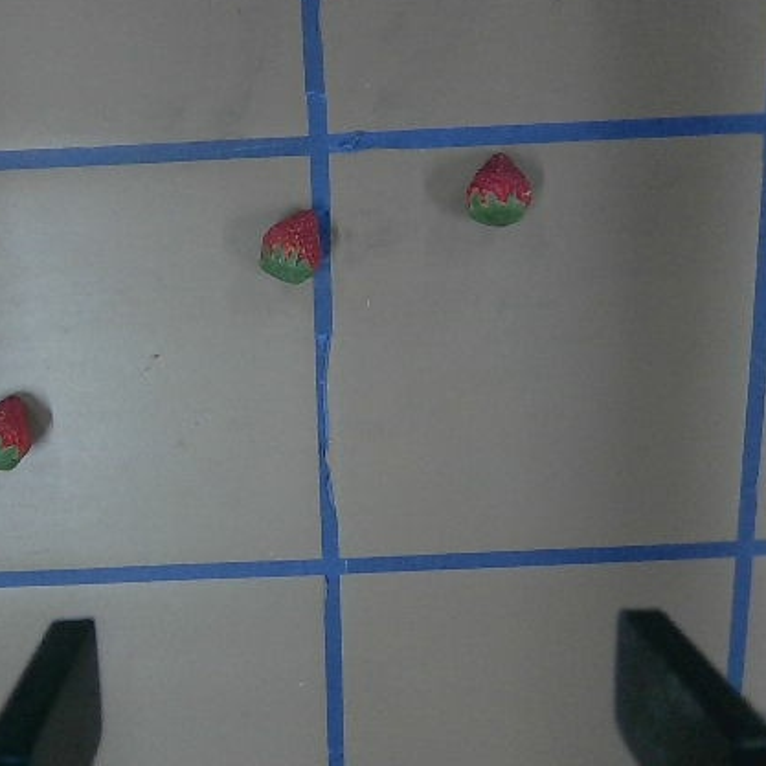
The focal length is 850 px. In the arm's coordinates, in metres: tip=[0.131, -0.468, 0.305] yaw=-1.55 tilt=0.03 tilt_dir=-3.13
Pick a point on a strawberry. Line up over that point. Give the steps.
Strawberry: pixel (0, 436)
Going straight down, the gripper lands at: (315, 355)
Offset right in the image ≈ -0.166 m
Offset up in the image ≈ -0.035 m
Image right, in the arm's axes = (cos(yaw), sin(yaw)) = (cos(-1.55), sin(-1.55)) = (0.021, -1.000)
Image up, in the arm's axes = (-sin(yaw), cos(yaw)) = (1.000, 0.021)
Move = offset right × image right + offset up × image up = -0.166 × (0.021, -1.000) + (-0.035) × (1.000, 0.021) = (-0.038, 0.165) m
Target = tip + move = (0.131, -0.468) + (-0.038, 0.165) = (0.093, -0.303) m
Distance to move = √((-0.038)² + 0.165²) = 0.169 m
Lined up to begin with (within 0.02 m)? 0.169 ≥ 0.02, so no
